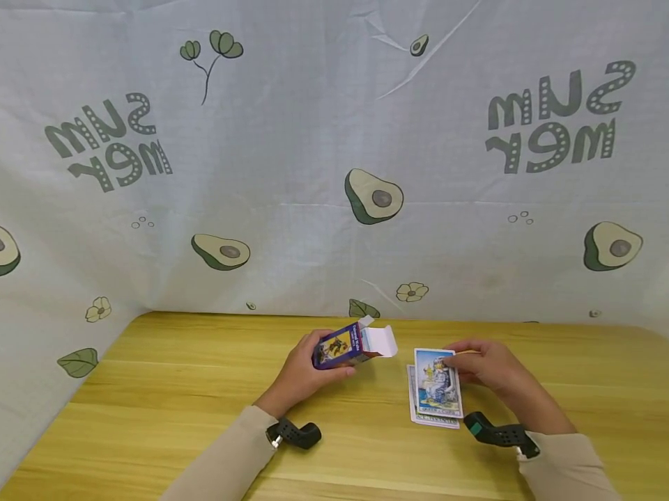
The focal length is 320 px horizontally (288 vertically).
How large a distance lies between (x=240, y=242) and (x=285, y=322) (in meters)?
0.22

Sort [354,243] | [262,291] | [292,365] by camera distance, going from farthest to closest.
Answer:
1. [262,291]
2. [354,243]
3. [292,365]

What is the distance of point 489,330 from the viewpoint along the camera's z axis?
0.63 metres

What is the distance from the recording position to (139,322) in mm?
627

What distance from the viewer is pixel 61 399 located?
0.47 m

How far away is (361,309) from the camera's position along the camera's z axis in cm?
64.9

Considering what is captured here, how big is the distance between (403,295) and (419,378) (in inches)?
6.57

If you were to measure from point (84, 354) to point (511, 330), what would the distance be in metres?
0.75

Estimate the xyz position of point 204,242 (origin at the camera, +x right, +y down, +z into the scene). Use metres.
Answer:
(-0.217, -0.015, 0.522)

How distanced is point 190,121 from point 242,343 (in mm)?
427

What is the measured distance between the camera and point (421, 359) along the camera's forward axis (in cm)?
52.6

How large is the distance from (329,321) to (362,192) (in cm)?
30.8

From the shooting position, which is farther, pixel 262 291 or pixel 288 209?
pixel 262 291

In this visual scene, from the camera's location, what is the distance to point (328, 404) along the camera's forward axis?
1.625 feet

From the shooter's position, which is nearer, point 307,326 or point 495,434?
point 495,434

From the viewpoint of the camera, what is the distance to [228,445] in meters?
0.39

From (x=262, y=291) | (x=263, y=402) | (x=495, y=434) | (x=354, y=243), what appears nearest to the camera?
(x=495, y=434)

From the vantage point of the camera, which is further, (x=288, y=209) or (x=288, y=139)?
(x=288, y=209)

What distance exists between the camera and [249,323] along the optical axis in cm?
64.5

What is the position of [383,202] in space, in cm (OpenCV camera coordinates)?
(7.3, -8.2, 50.7)

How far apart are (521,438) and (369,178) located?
0.40 m

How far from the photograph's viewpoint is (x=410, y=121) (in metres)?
0.45

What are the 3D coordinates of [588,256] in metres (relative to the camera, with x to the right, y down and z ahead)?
(0.393, 0.010, 0.559)
